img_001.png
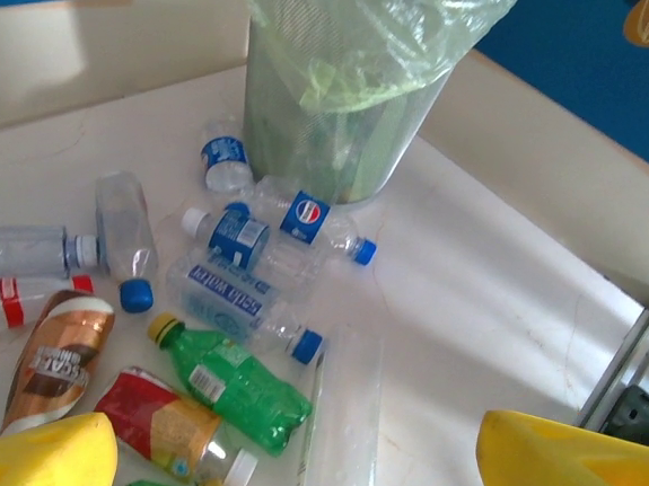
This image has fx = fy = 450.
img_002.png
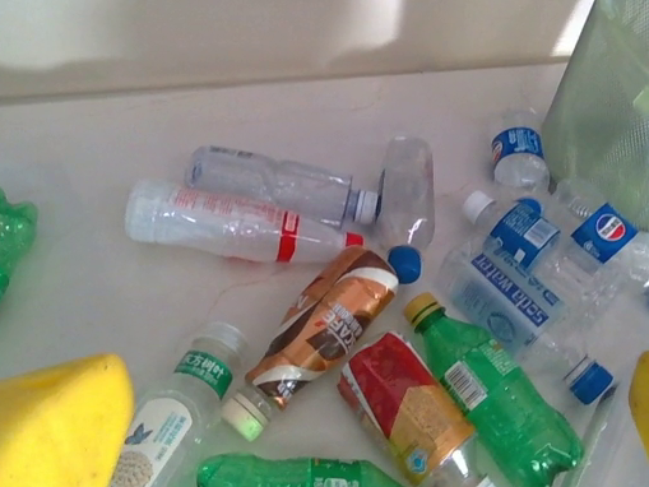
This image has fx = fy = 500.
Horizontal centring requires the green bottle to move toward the left.
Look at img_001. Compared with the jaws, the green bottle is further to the left in the image.
